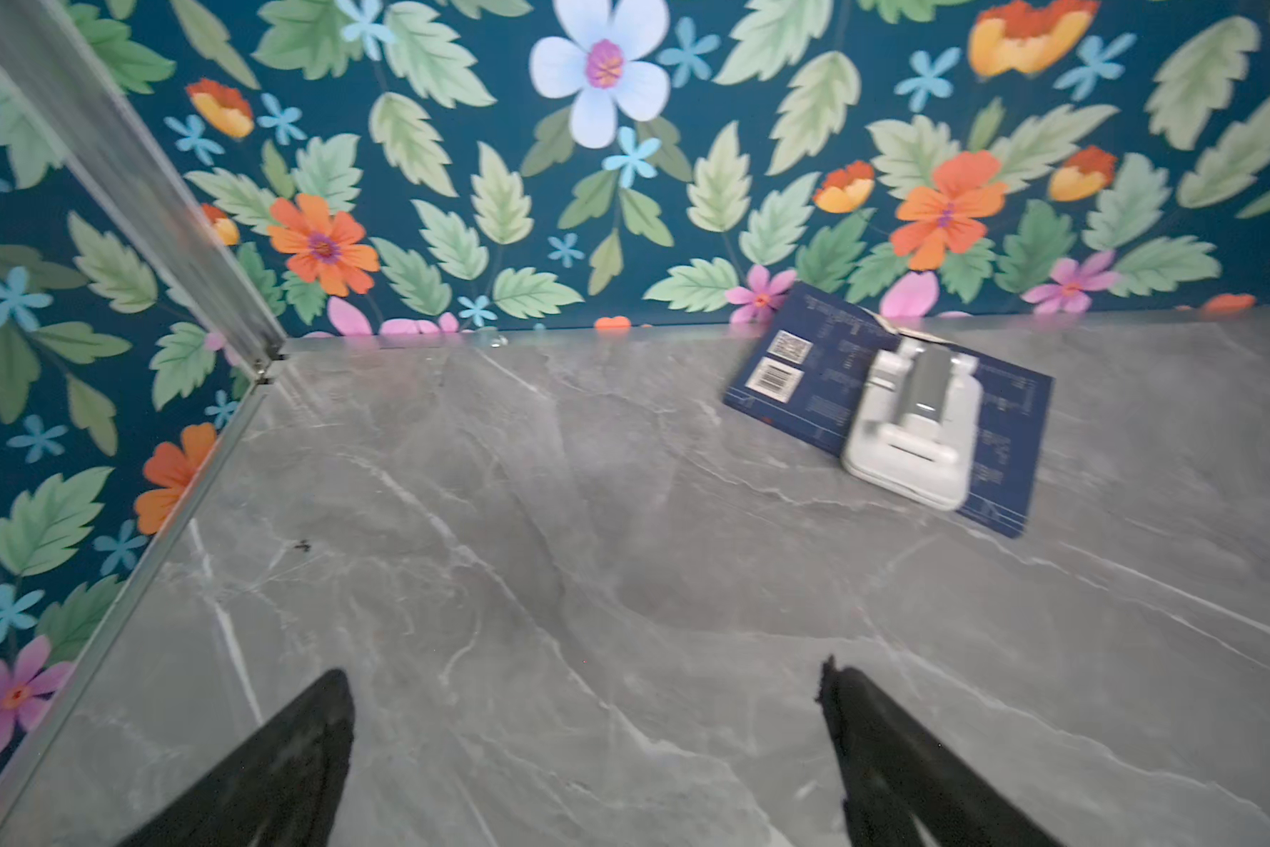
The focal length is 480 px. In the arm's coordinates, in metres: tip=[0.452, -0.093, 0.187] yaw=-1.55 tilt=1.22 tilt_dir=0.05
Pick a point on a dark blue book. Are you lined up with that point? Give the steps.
Dark blue book: at (823, 353)
Spot straight below the gripper: (618, 814)
Gap right in the image ≈ 0.165 m
Gap up in the image ≈ 0.255 m
Image right, in the arm's axes = (cos(yaw), sin(yaw)) = (cos(-1.55), sin(-1.55)) = (0.021, -1.000)
Image up, in the arm's axes = (-sin(yaw), cos(yaw)) = (1.000, 0.021)
Move = gap right * image right + gap up * image up = 0.165 * (0.021, -1.000) + 0.255 * (1.000, 0.021) = (0.258, -0.160) m
Target = tip + move = (0.452, -0.093) + (0.258, -0.160) = (0.710, -0.253) m
Distance to move = sqrt(0.258^2 + (-0.160)^2) = 0.304 m
Lined up (within 0.02 m)? 0.304 >= 0.02, so no
